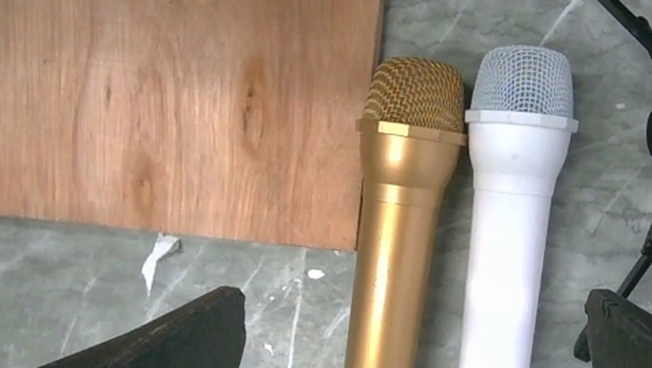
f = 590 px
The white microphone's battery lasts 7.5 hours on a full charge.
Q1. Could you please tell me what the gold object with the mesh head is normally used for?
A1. It is normally used to pick up a person's voice for singing or speaking.

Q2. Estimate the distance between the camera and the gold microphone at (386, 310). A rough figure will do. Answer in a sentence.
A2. Seen from the camera, the gold microphone at (386, 310) lies at a depth of 26 centimeters.

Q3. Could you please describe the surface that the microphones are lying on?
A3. A grey, marble-patterned surface

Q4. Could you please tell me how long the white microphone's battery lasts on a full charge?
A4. 7.5 hours

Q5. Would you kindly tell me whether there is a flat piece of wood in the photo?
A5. Yes, there is a flat piece of wood at the upper left.

